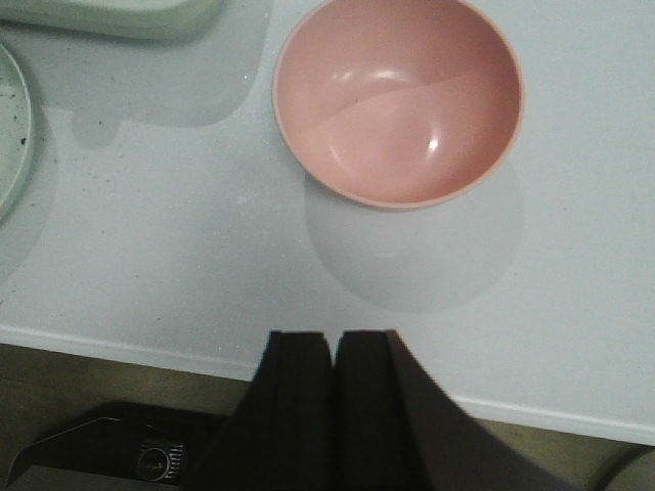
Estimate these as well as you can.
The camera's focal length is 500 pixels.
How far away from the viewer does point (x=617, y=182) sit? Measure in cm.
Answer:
It's 32.2 centimetres away.
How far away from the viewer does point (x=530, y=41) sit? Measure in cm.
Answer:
It's 34.6 centimetres away.
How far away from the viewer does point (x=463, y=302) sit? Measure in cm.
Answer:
It's 30.4 centimetres away.
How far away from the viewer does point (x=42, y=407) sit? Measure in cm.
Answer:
It's 112.4 centimetres away.
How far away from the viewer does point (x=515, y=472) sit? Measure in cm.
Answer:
It's 6.7 centimetres away.
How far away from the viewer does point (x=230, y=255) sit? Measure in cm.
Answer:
It's 31.0 centimetres away.
